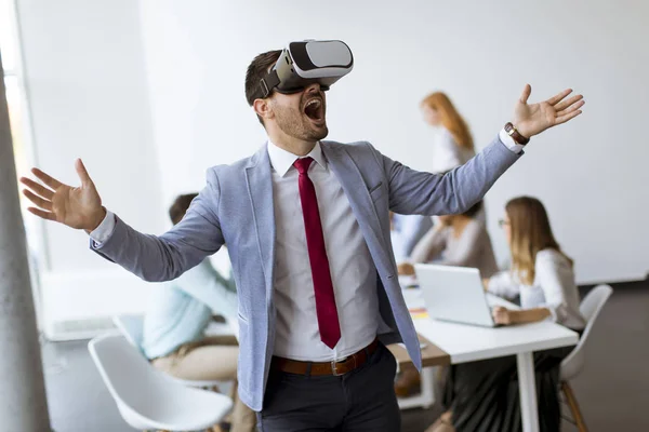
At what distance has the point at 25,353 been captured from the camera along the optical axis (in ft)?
9.53

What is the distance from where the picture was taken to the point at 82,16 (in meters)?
5.84

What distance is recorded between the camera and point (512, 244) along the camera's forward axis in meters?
3.46

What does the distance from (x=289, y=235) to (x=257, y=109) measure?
1.16ft

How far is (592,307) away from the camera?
342 cm

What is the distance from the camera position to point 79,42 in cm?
587

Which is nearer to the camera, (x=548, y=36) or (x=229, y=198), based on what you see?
(x=229, y=198)

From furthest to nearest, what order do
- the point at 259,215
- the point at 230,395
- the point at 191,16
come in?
1. the point at 191,16
2. the point at 230,395
3. the point at 259,215

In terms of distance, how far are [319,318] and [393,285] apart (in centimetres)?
22

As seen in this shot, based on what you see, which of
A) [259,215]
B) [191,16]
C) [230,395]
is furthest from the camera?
[191,16]

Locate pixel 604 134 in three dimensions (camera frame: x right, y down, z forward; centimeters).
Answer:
(249, -73, 616)

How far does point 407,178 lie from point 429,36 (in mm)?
4359

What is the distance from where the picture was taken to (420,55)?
5.99 metres

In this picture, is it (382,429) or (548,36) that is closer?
(382,429)

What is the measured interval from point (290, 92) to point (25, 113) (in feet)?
15.9

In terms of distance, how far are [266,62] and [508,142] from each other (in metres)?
0.67

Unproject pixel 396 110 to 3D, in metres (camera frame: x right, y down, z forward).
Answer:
(0.63, -0.92, 6.05)

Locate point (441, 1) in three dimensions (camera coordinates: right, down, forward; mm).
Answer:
(1010, -1848, 5941)

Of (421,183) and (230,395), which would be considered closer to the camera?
(421,183)

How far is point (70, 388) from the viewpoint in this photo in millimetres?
4906

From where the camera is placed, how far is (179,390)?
3.08m

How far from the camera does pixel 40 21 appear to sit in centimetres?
580

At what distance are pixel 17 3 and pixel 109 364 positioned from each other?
13.1 ft
